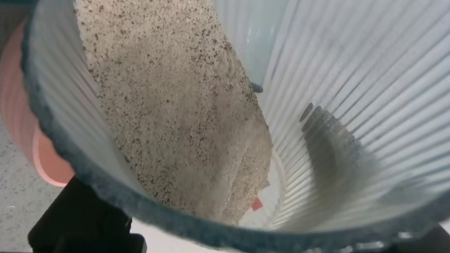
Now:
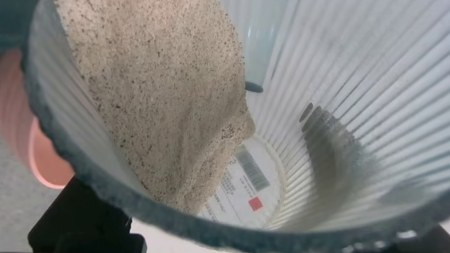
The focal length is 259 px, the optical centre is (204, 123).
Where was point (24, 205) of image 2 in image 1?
[18, 200]
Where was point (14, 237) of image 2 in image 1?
[5, 235]
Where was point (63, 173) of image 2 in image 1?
[64, 171]
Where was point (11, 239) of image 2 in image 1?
[1, 237]
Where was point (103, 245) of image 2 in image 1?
on the gripper
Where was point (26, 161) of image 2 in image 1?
[28, 152]
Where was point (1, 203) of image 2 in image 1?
out of view
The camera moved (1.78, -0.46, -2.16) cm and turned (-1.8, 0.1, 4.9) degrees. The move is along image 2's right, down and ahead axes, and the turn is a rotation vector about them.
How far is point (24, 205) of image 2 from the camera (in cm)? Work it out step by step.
Same point in image 1: (18, 200)
Lens distortion: small
Without the rotation = (18, 200) rotated by (1.8, -0.1, -4.9) degrees = (26, 207)
Shift in x = 26 - 24 = 2 px, too small to triangulate
Depth by eye ≈ 28.7 cm
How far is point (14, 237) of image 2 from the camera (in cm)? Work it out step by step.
Same point in image 1: (5, 235)
Lens distortion: small
Without the rotation = (5, 235) rotated by (1.8, -0.1, -4.9) degrees = (17, 242)
Shift in y = 242 - 237 = 5 px, too small to triangulate
Depth by eye ≈ 29.8 cm
